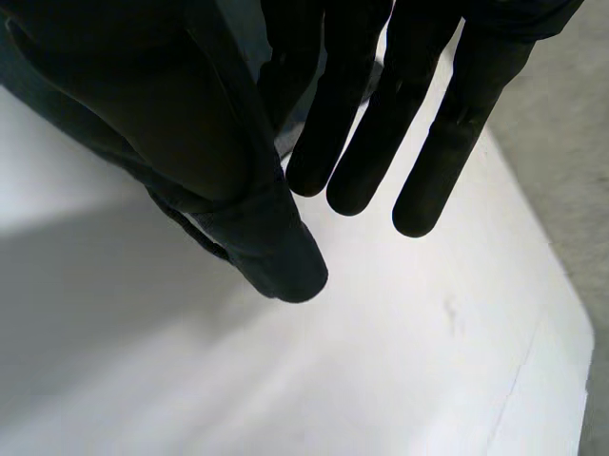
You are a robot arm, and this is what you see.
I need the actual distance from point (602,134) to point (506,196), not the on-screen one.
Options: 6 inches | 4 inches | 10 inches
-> 6 inches
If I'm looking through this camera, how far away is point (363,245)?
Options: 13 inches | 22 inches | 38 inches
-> 13 inches
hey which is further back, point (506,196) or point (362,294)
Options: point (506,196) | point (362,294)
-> point (506,196)
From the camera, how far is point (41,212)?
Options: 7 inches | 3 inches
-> 7 inches
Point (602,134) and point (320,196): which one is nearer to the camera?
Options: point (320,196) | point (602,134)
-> point (320,196)
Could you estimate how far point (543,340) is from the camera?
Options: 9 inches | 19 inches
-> 19 inches
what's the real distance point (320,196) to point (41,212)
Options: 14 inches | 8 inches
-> 8 inches
